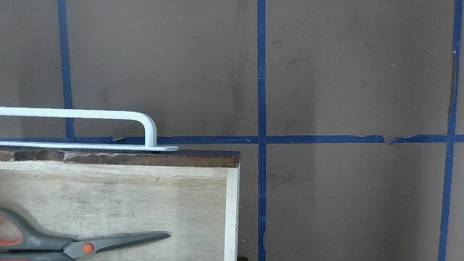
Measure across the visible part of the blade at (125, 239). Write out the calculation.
Real size ≈ 9.7 cm
Edge pixels: (64, 252), (165, 231)
Apparent size = sqrt((165 - 64)^2 + (252 - 231)^2) = 103 px
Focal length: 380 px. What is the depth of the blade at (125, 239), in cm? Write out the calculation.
Distance from the camera = focal length * real size / apparent size = 380 * 9.7 / 103 = 35.8 cm
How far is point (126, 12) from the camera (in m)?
0.462
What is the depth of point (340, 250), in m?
0.501
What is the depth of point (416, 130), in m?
0.478
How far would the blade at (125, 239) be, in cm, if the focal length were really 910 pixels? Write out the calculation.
Distance from the camera = focal length * real size / apparent size = 910 * 9.7 / 103 = 85.7 cm
